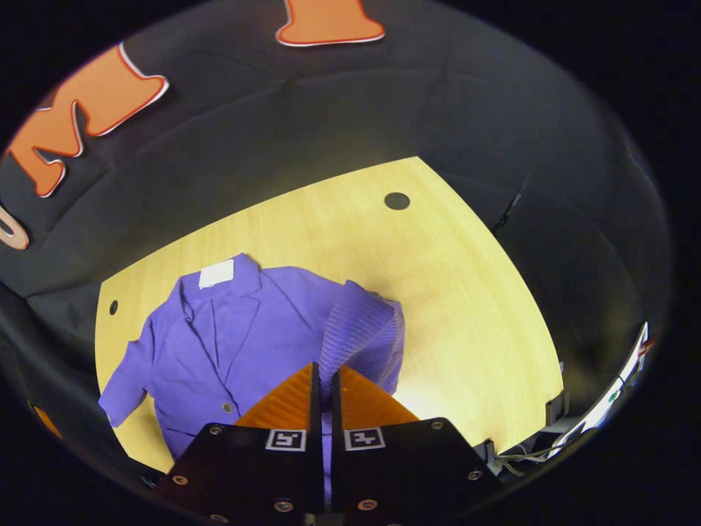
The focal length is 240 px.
Prompt: How much distance lies between the surface at 425,256 and the purple garment seen at 230,343, point to point? Give it in mm.
Response: around 380 mm

Prompt: How far is the purple garment seen at 230,343 from me, looking through this camera? Give it in mm.
Response: around 337 mm

Prompt: Say the depth of the surface at 269,126. Give it in mm.
Response: around 303 mm

